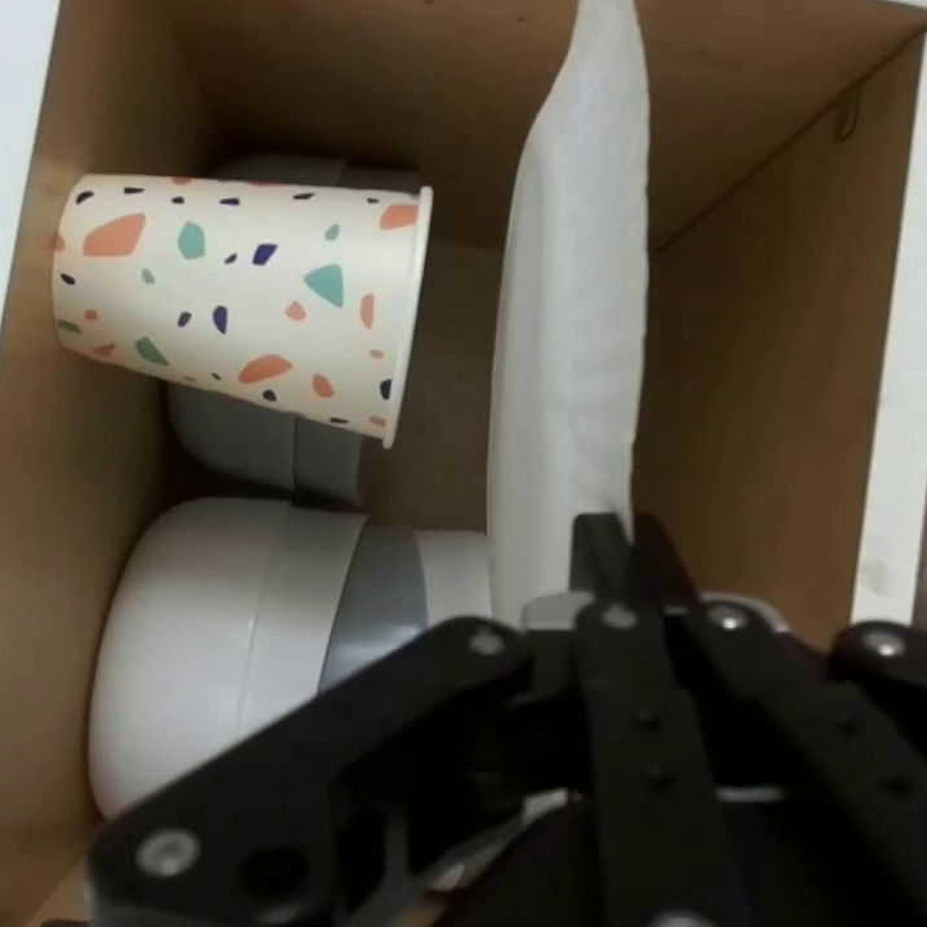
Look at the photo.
<question>Measure the width of the speckled paper cup from the image.</question>
<answer>6.6 centimetres</answer>
<question>What's the end-to-end length of the speckled paper cup?</question>
<answer>11.3 centimetres</answer>
